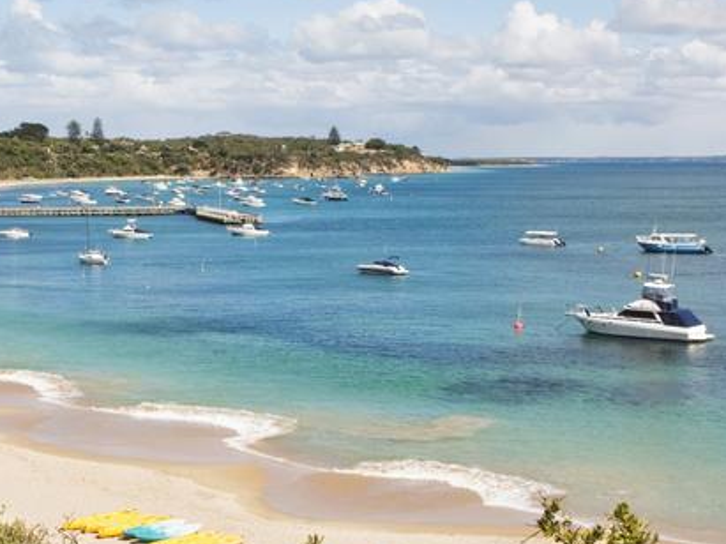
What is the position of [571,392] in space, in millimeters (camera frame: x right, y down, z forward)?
(7449, 4339, 39430)

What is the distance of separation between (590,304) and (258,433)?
33.7m

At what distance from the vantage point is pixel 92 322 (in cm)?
5446

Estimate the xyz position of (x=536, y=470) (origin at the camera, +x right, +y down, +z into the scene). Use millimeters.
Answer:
(4607, 5309, 29315)

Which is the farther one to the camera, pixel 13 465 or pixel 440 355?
pixel 440 355

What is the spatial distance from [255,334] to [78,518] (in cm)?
2713

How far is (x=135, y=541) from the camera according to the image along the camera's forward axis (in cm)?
2184

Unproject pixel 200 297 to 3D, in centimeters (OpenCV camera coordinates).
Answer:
(-971, 153, 6425)

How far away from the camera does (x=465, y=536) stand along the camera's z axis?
2388cm

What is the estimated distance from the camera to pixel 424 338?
50.3m

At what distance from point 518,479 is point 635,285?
1785 inches

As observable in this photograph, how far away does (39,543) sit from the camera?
13207mm

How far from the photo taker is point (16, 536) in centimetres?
1322

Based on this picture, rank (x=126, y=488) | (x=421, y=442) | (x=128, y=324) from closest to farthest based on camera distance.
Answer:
(x=126, y=488) < (x=421, y=442) < (x=128, y=324)

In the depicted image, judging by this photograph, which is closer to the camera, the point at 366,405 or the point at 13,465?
the point at 13,465

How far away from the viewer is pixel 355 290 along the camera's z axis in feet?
225

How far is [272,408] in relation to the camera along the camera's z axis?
119ft

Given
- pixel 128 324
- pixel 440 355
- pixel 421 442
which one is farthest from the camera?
pixel 128 324

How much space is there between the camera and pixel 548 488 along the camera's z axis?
27.8 metres

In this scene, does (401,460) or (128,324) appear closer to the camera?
(401,460)

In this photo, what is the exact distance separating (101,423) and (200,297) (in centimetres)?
3046

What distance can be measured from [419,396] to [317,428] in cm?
566

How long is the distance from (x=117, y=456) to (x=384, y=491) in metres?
7.97
